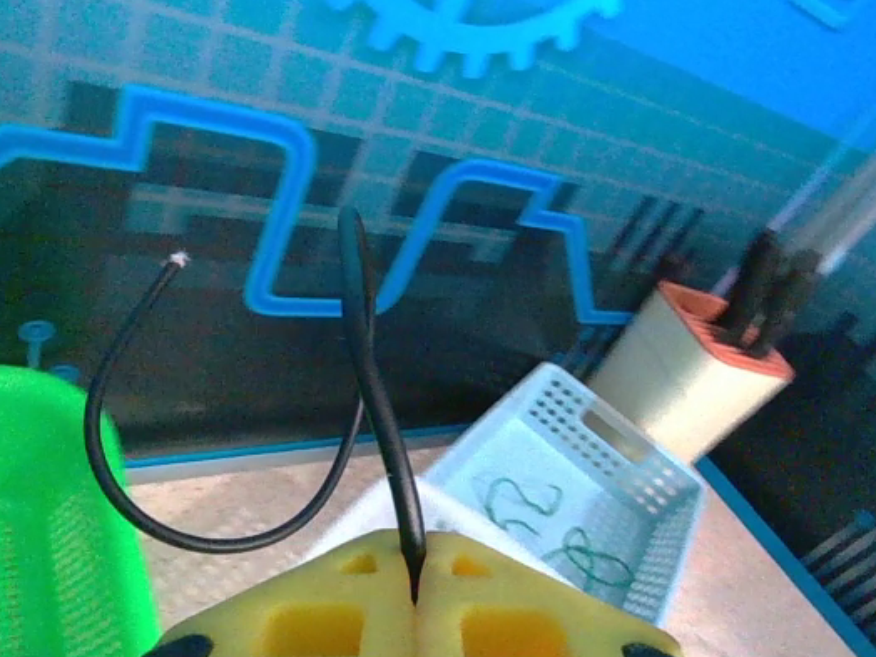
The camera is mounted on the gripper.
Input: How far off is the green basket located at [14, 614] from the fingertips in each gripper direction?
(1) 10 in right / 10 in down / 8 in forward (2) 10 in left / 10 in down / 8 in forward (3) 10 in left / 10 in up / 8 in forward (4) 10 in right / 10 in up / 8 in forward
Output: 2
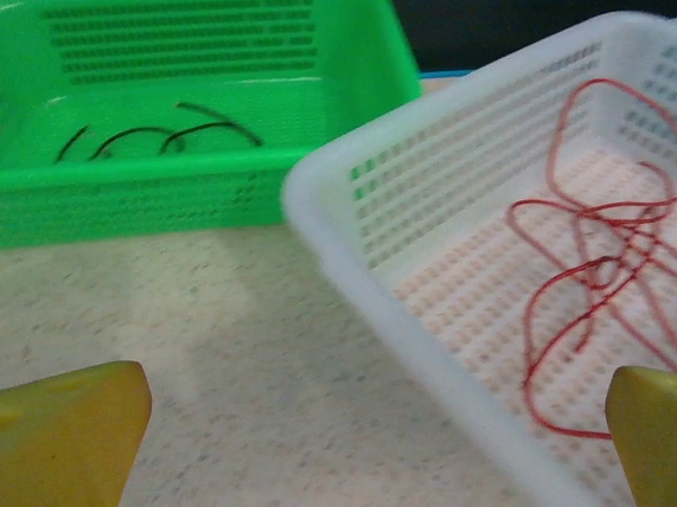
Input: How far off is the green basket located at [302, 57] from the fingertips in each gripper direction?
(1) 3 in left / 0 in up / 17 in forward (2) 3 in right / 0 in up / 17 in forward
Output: 1
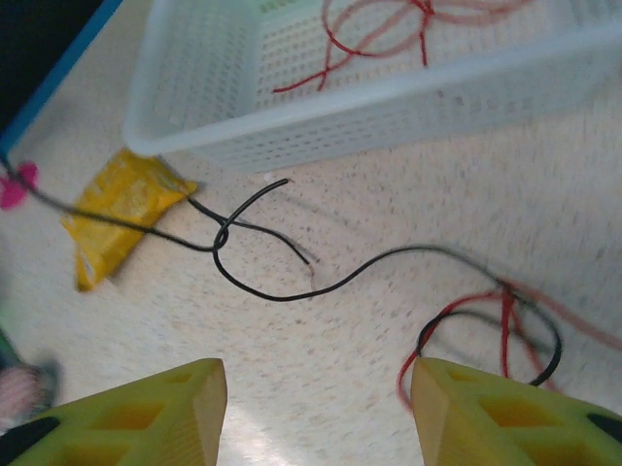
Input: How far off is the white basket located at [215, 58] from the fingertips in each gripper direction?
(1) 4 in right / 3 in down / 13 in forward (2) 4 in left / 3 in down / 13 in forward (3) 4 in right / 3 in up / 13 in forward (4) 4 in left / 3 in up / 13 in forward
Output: 4
